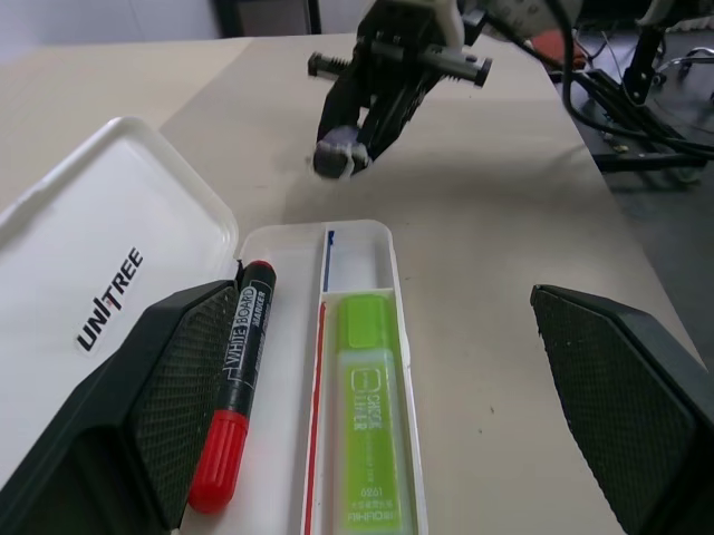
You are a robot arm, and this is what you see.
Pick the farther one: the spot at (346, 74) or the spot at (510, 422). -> The spot at (346, 74).
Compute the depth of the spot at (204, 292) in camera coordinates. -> Approx. 8.8 cm.
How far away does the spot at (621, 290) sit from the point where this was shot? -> Approx. 22.4 cm.
